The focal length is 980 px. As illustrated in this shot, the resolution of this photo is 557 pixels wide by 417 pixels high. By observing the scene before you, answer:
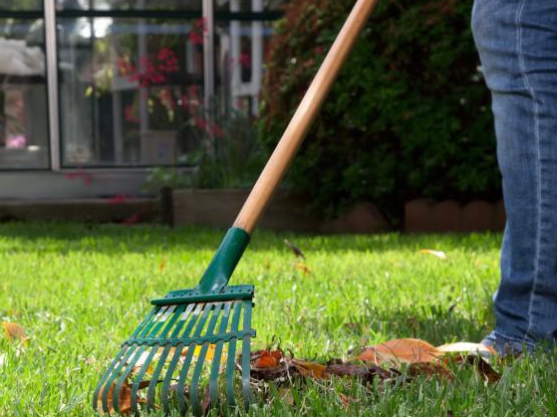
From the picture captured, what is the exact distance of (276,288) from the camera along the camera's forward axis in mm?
3394

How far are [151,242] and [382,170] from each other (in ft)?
4.87

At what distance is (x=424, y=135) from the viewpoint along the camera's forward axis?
5.70 m

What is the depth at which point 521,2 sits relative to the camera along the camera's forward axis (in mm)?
2257

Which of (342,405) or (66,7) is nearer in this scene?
(342,405)

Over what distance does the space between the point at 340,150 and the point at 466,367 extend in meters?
4.00

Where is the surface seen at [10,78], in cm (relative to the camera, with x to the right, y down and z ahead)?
(-219, -107, 798)

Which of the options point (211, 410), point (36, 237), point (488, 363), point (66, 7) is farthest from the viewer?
point (66, 7)

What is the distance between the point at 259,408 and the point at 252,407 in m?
0.04

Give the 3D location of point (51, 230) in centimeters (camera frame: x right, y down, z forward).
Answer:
(-146, 14, 627)

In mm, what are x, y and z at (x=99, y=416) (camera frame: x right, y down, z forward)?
(-328, 381, 1791)

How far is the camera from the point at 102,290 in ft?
11.4

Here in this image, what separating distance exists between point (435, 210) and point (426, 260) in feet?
6.04

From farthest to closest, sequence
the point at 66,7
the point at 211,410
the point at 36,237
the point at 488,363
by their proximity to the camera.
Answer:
the point at 66,7
the point at 36,237
the point at 488,363
the point at 211,410

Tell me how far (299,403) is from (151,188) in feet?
19.0

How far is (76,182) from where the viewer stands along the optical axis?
318 inches

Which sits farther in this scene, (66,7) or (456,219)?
(66,7)

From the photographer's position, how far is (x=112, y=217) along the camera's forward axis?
743 cm

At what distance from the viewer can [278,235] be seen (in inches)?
228

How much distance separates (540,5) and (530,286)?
649 mm

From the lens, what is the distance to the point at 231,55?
821cm

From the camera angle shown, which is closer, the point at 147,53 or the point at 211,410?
the point at 211,410

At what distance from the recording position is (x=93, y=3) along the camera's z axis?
8.14 metres
